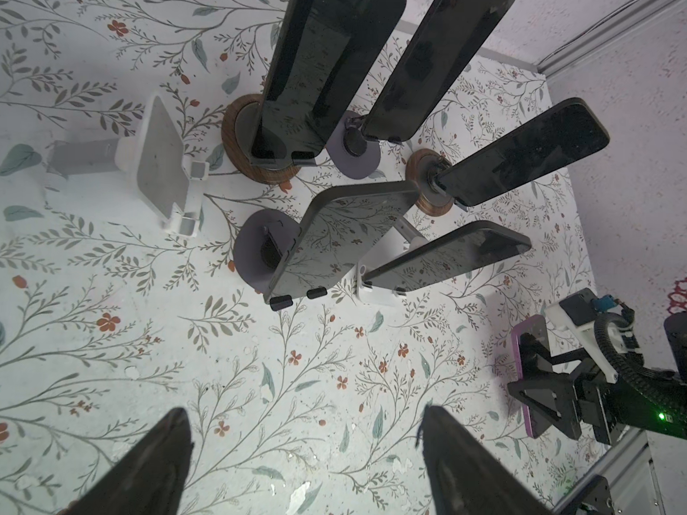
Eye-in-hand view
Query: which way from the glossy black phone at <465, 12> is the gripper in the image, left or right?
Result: Left.
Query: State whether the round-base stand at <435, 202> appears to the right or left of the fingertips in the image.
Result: Right.
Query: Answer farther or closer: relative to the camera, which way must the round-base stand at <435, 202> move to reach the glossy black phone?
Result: Closer.
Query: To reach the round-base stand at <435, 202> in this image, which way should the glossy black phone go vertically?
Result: Down.
